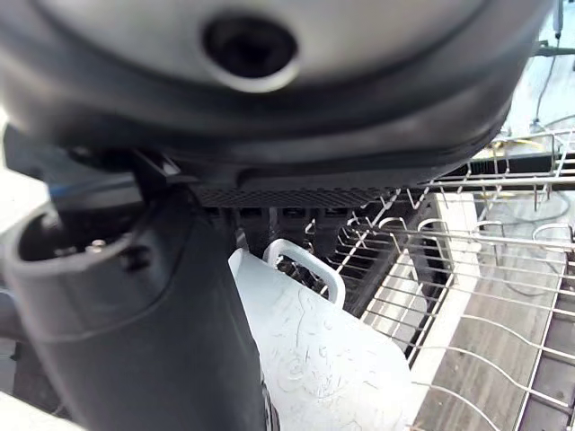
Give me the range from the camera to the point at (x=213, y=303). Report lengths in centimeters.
Around 6.3 centimeters.

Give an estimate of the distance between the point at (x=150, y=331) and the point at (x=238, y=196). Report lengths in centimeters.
Just about 4.6 centimeters.

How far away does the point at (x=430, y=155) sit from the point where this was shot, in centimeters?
I'd estimate 6.2 centimeters.

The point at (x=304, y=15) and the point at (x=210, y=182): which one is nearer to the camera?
The point at (x=304, y=15) is nearer the lens.

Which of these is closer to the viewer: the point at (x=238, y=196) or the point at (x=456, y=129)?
Pretty sure it's the point at (x=456, y=129).

